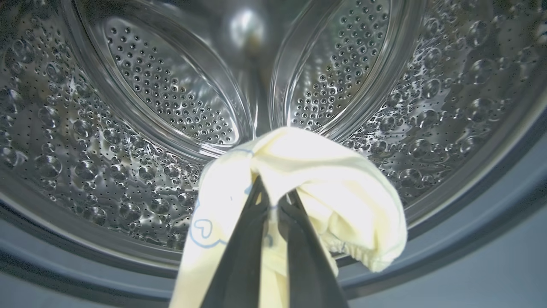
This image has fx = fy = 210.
Operator: So how far away from us is the surface at 418,270 in this picture (cm)?
Robot: The distance between the lens and the surface at 418,270 is 14.2 centimetres.
Operator: How far is it from the surface at 418,270 over to the surface at 413,268 (cm)?
Robot: A string stretched from the surface at 418,270 to the surface at 413,268 would measure 0.3 centimetres.
Operator: please estimate depth for the surface at 413,268
[cm]
Robot: The surface at 413,268 has a depth from the camera of 14.5 centimetres.
